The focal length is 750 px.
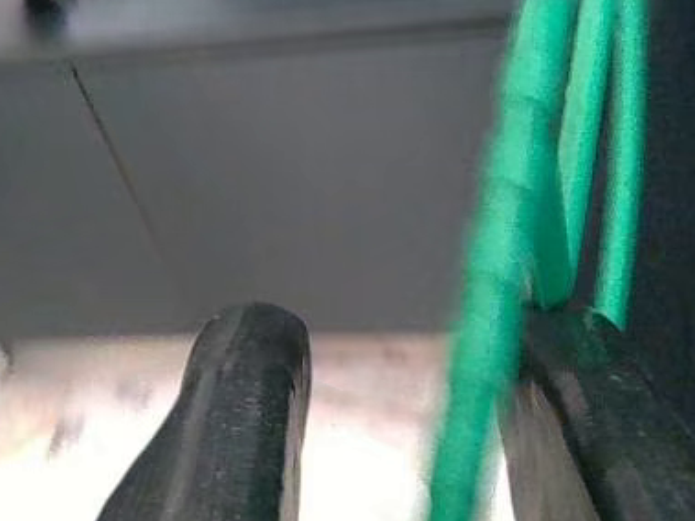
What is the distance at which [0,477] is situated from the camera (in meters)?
0.952

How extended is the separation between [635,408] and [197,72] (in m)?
0.495

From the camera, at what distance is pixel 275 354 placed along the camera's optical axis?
3.03 inches

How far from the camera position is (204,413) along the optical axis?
0.068 m

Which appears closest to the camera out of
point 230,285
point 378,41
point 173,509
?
point 173,509

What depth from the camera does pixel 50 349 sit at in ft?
3.545

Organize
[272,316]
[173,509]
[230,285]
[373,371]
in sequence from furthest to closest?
1. [373,371]
2. [230,285]
3. [272,316]
4. [173,509]

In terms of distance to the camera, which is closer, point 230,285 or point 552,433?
point 552,433

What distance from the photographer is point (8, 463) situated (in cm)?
96.4

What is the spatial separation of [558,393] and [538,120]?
2.6 centimetres

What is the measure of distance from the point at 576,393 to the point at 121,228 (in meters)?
0.634

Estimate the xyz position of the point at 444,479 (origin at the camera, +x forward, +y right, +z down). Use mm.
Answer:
(69, 9, 20)

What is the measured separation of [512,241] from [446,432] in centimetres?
1.9

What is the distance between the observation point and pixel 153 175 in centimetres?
60.3

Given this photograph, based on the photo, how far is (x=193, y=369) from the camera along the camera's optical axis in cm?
7.8

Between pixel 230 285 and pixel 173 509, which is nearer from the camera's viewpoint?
pixel 173 509

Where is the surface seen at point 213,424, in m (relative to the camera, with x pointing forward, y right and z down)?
(0.066, -0.012, 0.015)

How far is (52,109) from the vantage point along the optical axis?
1.842 feet

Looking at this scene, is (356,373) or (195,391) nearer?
(195,391)

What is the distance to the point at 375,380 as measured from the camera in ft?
3.150

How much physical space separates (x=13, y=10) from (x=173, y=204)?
0.189 m

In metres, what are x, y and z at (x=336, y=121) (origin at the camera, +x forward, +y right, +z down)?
(0.537, -0.008, -0.098)
